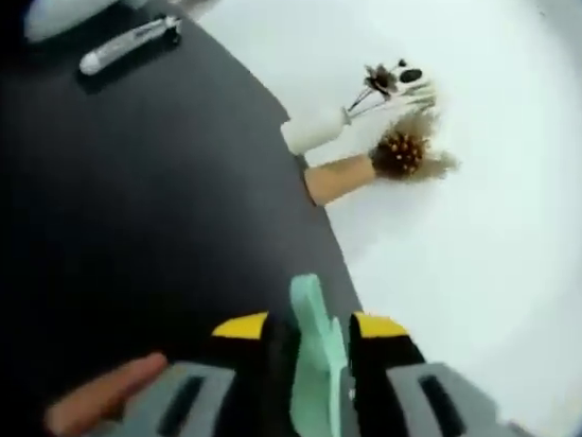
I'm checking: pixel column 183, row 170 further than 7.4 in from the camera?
No.
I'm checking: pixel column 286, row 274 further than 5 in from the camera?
Yes.
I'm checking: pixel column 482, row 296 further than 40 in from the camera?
No.
